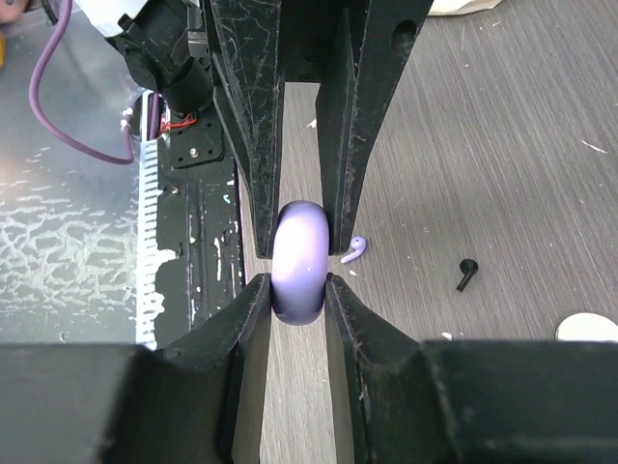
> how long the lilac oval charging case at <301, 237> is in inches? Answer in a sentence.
I make the lilac oval charging case at <301, 237> about 1.8 inches.
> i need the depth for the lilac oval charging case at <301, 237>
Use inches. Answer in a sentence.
It's about 5.2 inches away.
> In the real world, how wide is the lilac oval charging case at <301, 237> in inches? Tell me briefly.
About 0.8 inches across.
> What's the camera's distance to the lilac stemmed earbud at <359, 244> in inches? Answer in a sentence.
The lilac stemmed earbud at <359, 244> sits about 15.2 inches away.
